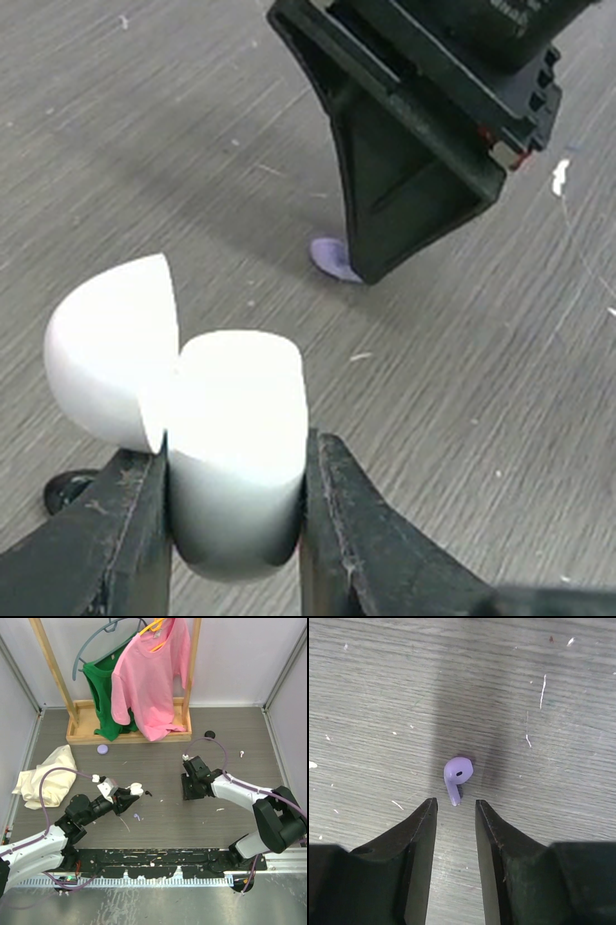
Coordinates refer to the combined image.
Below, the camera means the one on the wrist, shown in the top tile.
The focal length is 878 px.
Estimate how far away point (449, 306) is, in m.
0.378
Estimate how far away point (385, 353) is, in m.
0.357
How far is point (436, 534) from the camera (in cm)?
30.9
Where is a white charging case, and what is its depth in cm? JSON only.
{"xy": [237, 436], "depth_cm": 11.9}
